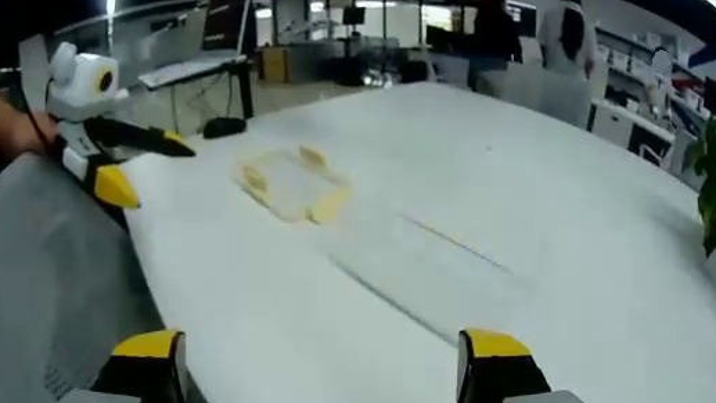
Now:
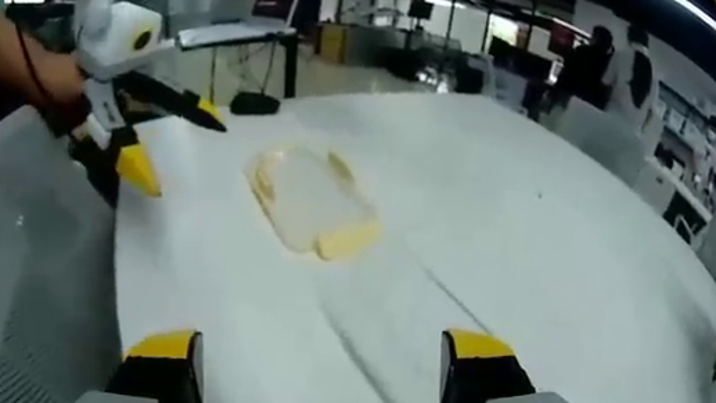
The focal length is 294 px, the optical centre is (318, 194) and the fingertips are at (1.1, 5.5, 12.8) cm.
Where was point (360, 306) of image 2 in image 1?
[356, 249]
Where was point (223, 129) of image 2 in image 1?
[193, 154]
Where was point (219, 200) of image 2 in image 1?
[217, 201]
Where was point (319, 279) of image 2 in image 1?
[315, 237]
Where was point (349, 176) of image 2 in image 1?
[321, 161]
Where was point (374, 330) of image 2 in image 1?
[373, 263]
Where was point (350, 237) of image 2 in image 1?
[331, 202]
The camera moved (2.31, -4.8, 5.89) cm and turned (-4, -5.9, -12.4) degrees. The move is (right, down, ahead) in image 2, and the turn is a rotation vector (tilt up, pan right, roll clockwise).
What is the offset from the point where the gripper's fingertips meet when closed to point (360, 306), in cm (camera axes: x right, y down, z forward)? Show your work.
In image 1: (356, 249)
Lens distortion: too large to triangulate
Estimated depth ~ 22.7 cm
Right of the camera ~ 3.5 cm
Down from the camera ~ 9.2 cm
Offset = (right, down, depth) - fingertips = (3.5, 9.2, 22.7) - (1.1, 5.5, 12.8) = (2.4, 3.7, 9.9) cm
Would the fingertips close on that exact spot? no
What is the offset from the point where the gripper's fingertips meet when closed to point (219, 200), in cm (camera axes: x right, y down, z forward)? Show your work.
In image 1: (217, 201)
Lens distortion: small
Corrected for the turn = (217, 201) rotated by (4, 5.9, 12.4) degrees = (252, 163)
Parallax in y = 163 - 200 = -37 px
Pixels from centre = 163 - 194 = -31 px
Depth = (focal length * move down - pixels from centre * move ahead) / parallax = (294 * (-4.8) - (-31) * 5.89) / (-37) = (-1411.2 - (-182.59)) / (-37) = -1228.61 / (-37) = 33.2 cm
Right of the camera ~ -11.6 cm
Down from the camera ~ 0.7 cm
Offset = (right, down, depth) - fingertips = (-11.6, 0.7, 33.2) - (1.1, 5.5, 12.8) = (-12.7, -4.8, 20.4) cm
Would the fingertips close on that exact spot? no
